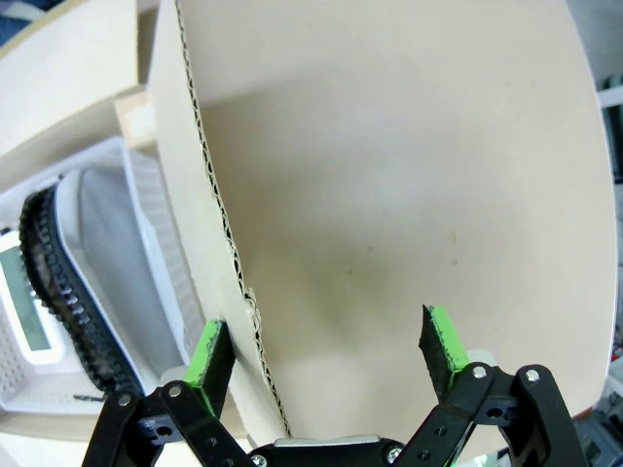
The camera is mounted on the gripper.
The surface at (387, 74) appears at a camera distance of 29 centimetres.
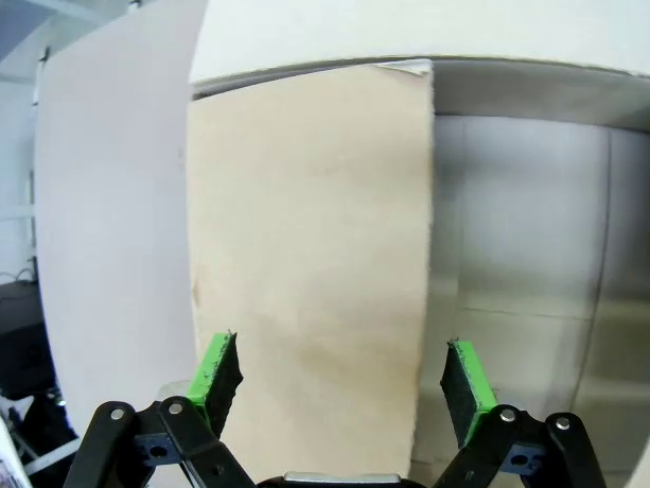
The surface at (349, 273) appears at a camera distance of 15 centimetres.
